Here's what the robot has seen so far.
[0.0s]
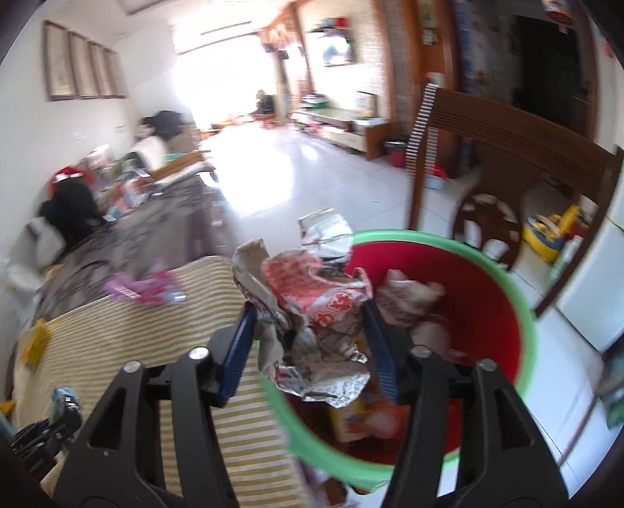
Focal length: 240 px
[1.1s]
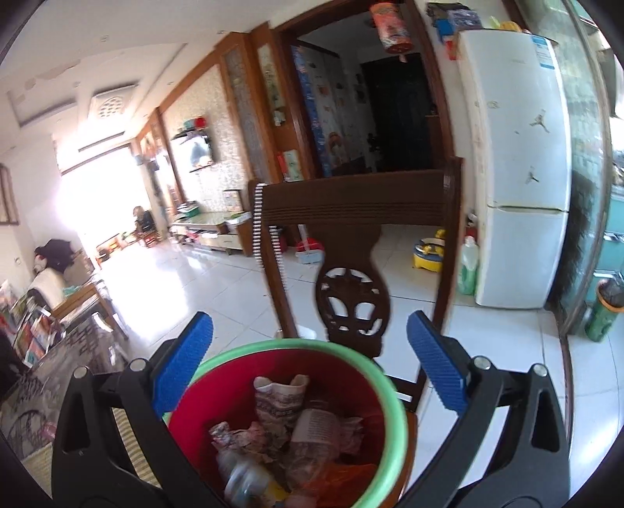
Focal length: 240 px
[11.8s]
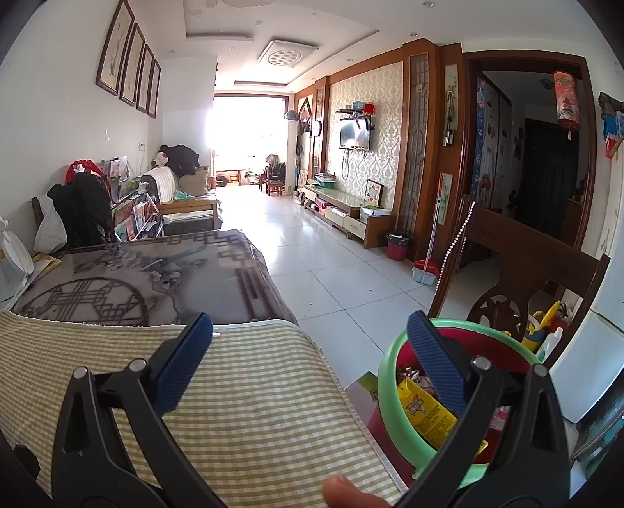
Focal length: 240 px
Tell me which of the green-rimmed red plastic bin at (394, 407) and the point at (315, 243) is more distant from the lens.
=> point at (315, 243)
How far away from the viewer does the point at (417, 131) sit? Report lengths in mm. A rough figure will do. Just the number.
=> 2074
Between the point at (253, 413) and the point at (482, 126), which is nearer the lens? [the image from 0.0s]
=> point at (253, 413)
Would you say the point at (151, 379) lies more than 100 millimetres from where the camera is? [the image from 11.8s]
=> no
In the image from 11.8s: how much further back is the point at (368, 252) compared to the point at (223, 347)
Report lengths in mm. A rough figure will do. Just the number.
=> 2247
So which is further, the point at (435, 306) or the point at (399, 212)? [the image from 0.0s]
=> point at (399, 212)
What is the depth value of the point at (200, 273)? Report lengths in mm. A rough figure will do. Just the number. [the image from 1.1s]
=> 2444
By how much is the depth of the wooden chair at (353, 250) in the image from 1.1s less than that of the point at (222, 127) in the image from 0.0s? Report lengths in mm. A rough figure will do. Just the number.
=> 4141
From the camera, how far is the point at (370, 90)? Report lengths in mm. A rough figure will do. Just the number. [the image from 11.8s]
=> 2655
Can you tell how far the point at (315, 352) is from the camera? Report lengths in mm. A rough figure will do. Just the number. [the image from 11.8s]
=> 320
